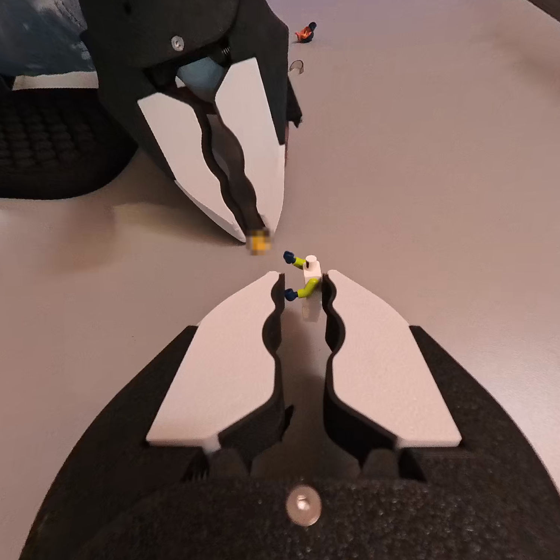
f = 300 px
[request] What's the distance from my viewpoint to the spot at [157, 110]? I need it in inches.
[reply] The camera is 6.6 inches from the spot at [157, 110].
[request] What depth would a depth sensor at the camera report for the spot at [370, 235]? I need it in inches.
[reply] The spot at [370, 235] sits about 7.8 inches away.
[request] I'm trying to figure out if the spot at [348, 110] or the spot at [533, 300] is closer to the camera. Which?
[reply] Closer: the spot at [533, 300]
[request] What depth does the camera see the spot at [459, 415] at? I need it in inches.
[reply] Maybe 2.5 inches.
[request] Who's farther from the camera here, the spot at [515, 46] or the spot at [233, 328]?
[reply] the spot at [515, 46]
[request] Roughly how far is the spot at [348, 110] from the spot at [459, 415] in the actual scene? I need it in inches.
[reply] About 10.8 inches apart.
